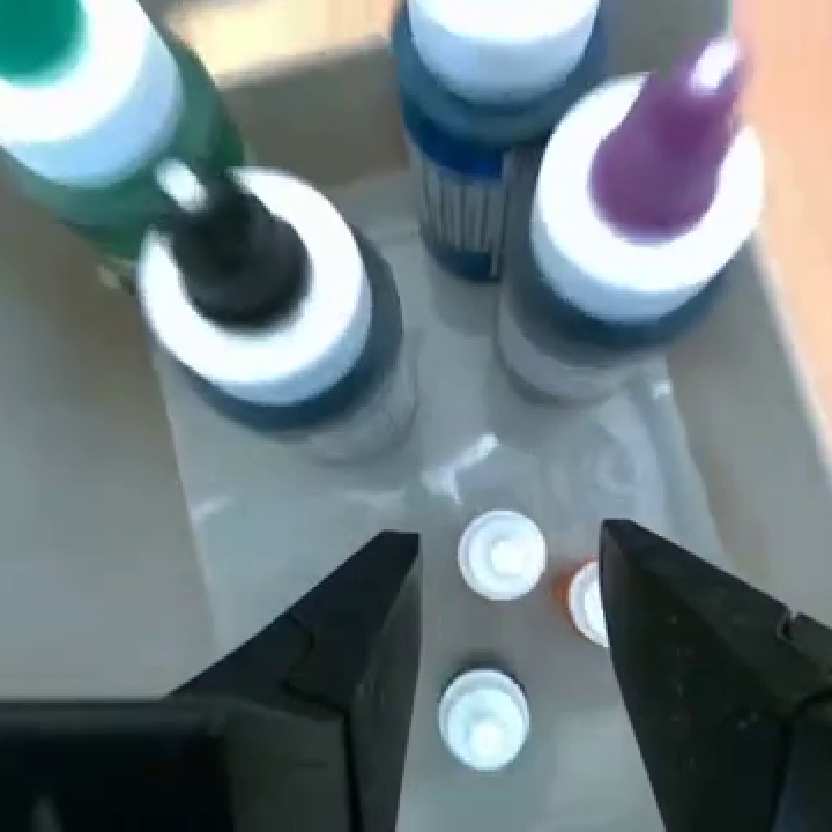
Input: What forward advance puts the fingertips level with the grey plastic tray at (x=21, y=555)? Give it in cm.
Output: 0.9 centimeters.
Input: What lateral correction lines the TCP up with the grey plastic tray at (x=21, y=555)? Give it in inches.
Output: Left: 3.1 inches.
